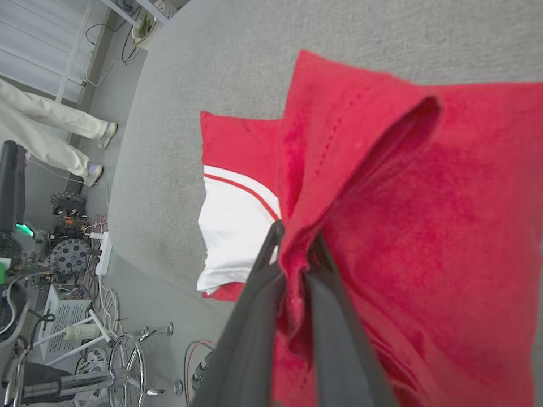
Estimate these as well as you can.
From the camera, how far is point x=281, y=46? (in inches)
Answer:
10.8 inches
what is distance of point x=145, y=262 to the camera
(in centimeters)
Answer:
41.7 centimeters
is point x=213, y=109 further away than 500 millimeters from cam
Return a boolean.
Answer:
False
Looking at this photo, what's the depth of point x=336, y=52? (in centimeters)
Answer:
22.5 centimeters
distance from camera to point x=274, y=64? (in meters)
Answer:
0.275 meters
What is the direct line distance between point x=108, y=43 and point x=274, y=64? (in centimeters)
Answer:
320.7 centimeters
